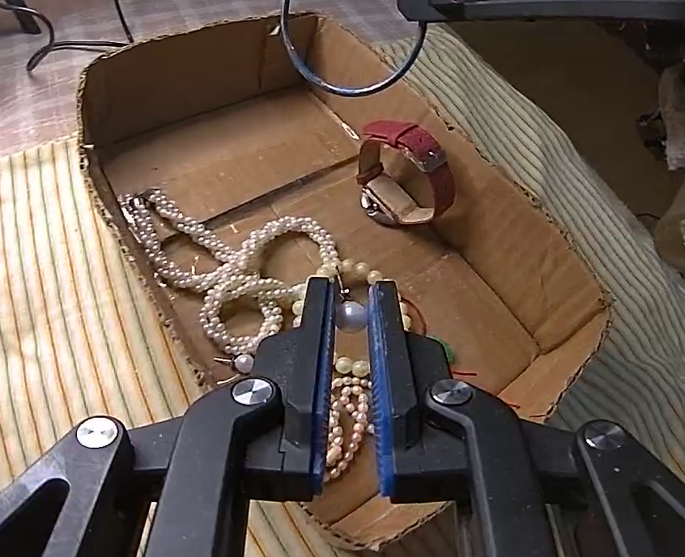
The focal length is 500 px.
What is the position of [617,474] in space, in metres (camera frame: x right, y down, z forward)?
(0.039, 0.031, 0.062)

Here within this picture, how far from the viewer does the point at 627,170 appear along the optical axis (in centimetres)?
95.8

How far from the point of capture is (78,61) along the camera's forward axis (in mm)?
309

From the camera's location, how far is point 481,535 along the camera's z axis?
0.06m

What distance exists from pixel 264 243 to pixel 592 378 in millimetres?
208

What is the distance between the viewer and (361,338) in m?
0.25

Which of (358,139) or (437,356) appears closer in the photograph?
(437,356)

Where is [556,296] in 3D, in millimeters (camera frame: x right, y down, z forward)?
(113, 14, 249)

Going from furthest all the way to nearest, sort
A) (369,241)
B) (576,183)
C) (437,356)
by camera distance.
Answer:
(576,183) → (369,241) → (437,356)

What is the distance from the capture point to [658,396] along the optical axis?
0.27 metres

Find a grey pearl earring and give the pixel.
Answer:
(352,315)

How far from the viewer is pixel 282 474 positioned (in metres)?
0.07

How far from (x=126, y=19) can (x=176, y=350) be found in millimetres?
286

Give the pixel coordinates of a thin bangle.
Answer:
[346,17]

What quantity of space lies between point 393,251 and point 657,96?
1.38 metres

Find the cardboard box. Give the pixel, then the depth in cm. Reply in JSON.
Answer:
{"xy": [487, 221], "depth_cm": 26.8}

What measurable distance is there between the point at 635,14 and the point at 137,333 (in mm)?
233

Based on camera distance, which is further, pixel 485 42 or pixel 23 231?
pixel 485 42

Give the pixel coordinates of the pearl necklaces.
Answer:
(233, 280)

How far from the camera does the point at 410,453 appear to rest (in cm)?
7.7

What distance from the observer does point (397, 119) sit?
0.28 m
